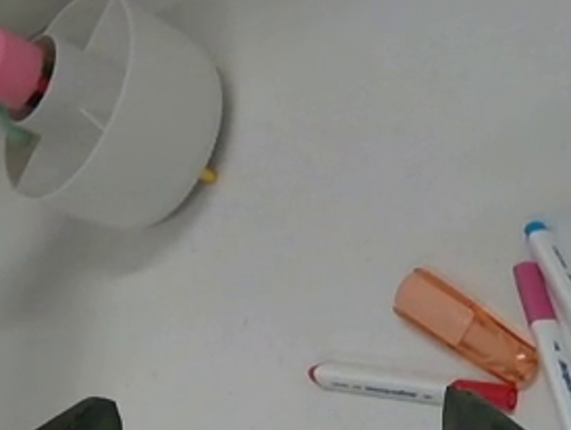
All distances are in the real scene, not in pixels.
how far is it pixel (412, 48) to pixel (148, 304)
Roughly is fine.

About 25 centimetres apart.

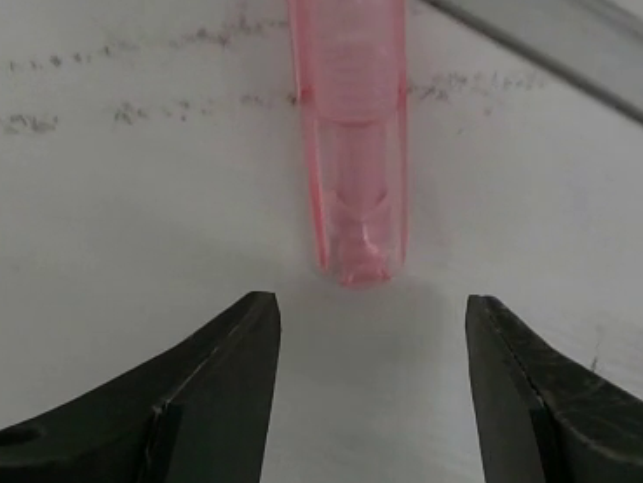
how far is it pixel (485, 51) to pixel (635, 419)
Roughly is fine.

About 11 centimetres apart.

